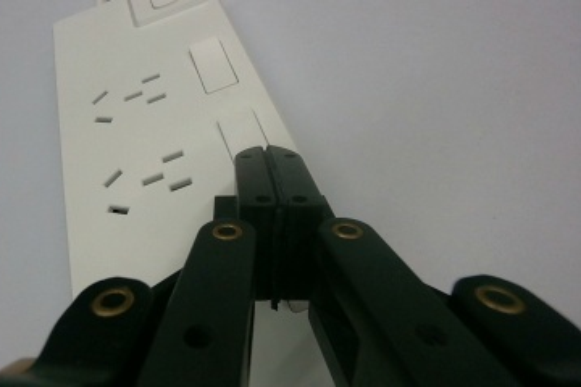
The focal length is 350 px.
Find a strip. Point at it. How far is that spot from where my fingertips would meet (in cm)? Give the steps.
Where the fingertips would meet: pixel (271, 200), depth ~ 11.2 cm
Strip: pixel (141, 128), depth ~ 14.3 cm
Ahead = object depth - fingertip depth = 14.3 - 11.2 = 3.1 cm
Right of the fingertips ~ -5.0 cm
Down from the fingertips ~ -2.9 cm
Straight-line distance = sqrt(ahead**2 + right**2 + down**2) = sqrt(3.1**2 + (-5.0)**2 + (-2.9)**2) = 6.6 cm
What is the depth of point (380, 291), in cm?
6.1
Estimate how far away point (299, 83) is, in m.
0.168
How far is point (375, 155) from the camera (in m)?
0.142
